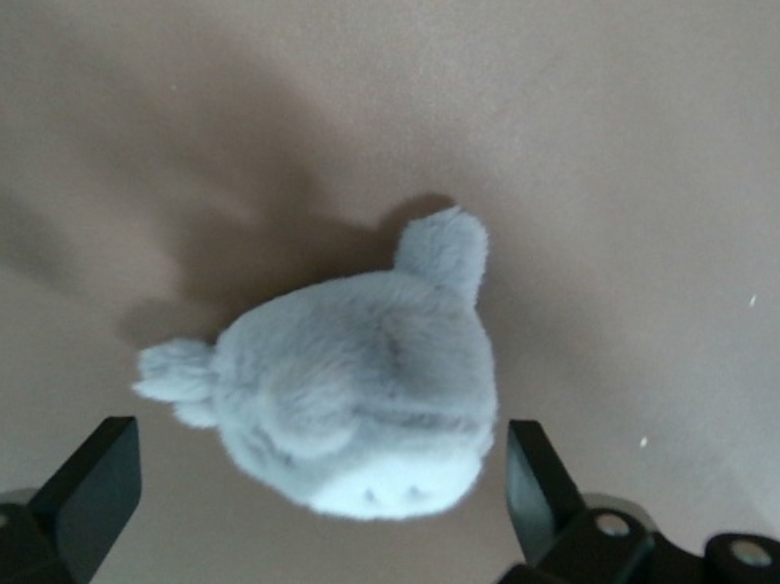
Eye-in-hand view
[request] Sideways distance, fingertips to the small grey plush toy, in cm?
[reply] 0.6 to the right
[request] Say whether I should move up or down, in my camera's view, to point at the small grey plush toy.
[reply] up
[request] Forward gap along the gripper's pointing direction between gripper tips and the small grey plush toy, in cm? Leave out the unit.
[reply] 1.1
